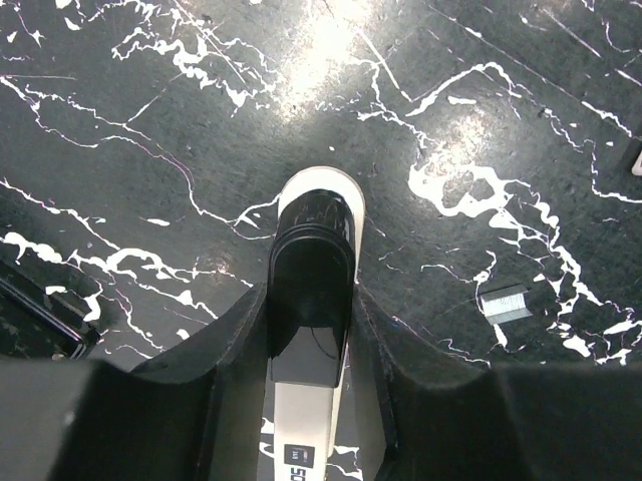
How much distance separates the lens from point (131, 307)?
0.196 meters

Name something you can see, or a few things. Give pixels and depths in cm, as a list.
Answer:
- stapler (314, 251): 12.3 cm

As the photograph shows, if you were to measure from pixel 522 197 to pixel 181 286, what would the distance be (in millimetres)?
160

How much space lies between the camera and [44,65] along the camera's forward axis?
0.531 feet

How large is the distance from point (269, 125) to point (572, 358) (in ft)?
0.591

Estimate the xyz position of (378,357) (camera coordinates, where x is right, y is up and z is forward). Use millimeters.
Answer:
(13, -23, 78)

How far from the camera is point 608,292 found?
0.177 metres

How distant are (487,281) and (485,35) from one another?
4.03 inches

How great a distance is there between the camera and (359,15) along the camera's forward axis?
0.148m

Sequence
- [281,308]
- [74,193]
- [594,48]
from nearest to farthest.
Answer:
[281,308] → [594,48] → [74,193]

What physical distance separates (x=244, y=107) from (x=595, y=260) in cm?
16.7

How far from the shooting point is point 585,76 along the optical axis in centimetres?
15.0

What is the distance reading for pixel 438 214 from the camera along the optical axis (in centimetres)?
17.1

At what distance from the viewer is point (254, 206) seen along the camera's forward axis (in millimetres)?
176

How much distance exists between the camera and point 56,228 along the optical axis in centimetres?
18.6

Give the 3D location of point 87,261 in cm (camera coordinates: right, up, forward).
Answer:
(-11.0, -0.8, 19.0)

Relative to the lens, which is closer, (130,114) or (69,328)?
(130,114)

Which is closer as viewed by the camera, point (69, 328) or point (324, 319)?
point (324, 319)
